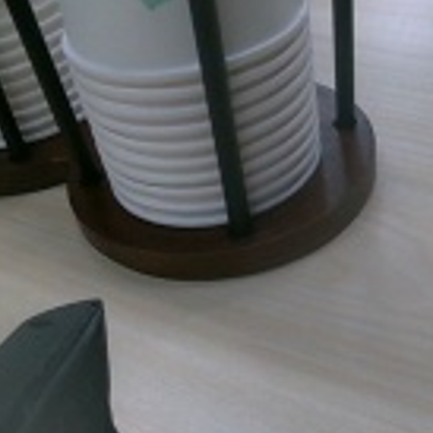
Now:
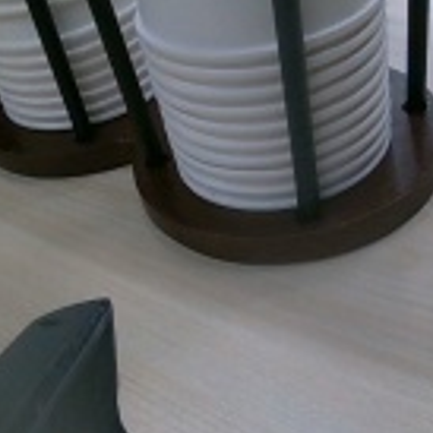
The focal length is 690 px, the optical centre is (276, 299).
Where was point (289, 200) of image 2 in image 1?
[219, 216]
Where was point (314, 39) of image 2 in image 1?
[237, 59]
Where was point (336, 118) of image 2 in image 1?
[263, 135]
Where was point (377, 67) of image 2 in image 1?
[303, 85]
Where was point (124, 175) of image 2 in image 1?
[58, 194]
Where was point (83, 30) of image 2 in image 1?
[13, 53]
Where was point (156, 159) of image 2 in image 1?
[90, 178]
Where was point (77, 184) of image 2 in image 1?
[12, 204]
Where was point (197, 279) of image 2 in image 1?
[131, 297]
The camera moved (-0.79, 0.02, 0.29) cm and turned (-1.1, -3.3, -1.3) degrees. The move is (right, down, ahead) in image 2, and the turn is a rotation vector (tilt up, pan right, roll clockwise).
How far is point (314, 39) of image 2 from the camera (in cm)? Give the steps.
Same point in image 1: (237, 59)
Lens distortion: small
Without the rotation = (237, 59) rotated by (1.1, 3.3, 1.3) degrees = (282, 44)
Disparity in x = 282 - 314 = -32 px
Pixels from centre = 282 - 276 = 6 px
Depth = (focal length × move right - pixels from centre × move ahead) / disparity = (690 × (-0.79) - 6 × 0.29) / (-32) = (-545.1 - 1.74) / (-32) = -546.84 / (-32) = 17.1 cm
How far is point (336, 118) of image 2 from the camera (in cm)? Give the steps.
Same point in image 1: (263, 135)
Lens distortion: small
Without the rotation = (263, 135) rotated by (1.1, 3.3, 1.3) degrees = (307, 121)
Disparity in x = 307 - 336 = -29 px
Pixels from centre = 307 - 276 = 31 px
Depth = (focal length × move right - pixels from centre × move ahead) / disparity = (690 × (-0.79) - 31 × 0.29) / (-29) = (-545.1 - 8.99) / (-29) = -554.09 / (-29) = 19.1 cm
